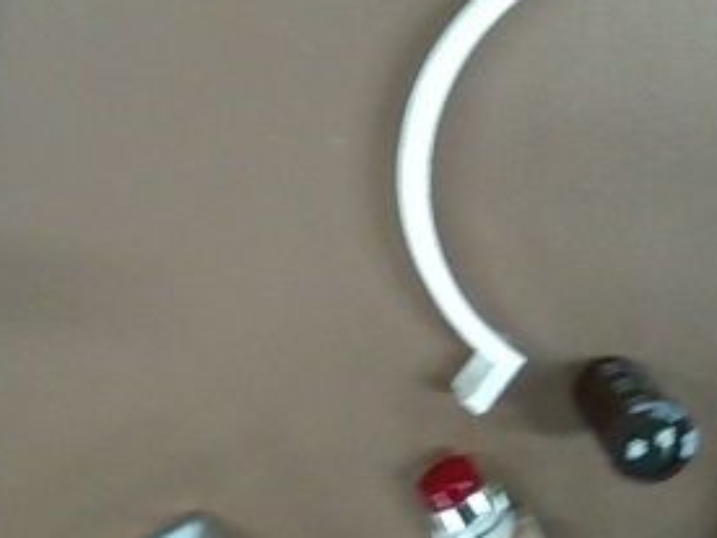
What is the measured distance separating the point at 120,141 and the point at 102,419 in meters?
0.108

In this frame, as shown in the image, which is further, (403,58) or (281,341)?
(281,341)

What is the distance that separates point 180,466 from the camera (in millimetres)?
387

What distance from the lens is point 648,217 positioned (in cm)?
37.0

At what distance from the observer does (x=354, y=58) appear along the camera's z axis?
0.350 meters

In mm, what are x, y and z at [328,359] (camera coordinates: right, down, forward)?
(-12, 34, 378)

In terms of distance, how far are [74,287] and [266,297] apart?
0.071 m

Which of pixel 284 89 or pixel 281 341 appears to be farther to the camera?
pixel 281 341

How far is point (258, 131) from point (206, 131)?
0.72 inches

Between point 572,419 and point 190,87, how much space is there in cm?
18.9

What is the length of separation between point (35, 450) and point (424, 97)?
200 mm

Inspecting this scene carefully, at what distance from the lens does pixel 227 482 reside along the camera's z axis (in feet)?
1.278

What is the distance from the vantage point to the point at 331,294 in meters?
0.372

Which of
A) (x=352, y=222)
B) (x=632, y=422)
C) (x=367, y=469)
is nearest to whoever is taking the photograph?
(x=632, y=422)

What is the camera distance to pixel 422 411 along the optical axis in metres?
0.386

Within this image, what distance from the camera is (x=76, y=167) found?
0.354m

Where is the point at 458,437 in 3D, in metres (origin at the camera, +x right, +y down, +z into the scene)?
(0.037, 0.064, 0.389)

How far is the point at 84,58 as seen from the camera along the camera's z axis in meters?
0.344

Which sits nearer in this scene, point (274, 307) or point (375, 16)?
point (375, 16)

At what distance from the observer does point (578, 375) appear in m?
0.385

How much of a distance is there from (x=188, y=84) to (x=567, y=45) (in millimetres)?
131

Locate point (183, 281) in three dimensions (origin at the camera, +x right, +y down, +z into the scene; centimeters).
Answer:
(-6.5, 0.5, 36.8)

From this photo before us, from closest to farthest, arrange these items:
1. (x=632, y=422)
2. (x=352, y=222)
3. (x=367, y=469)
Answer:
(x=632, y=422)
(x=352, y=222)
(x=367, y=469)
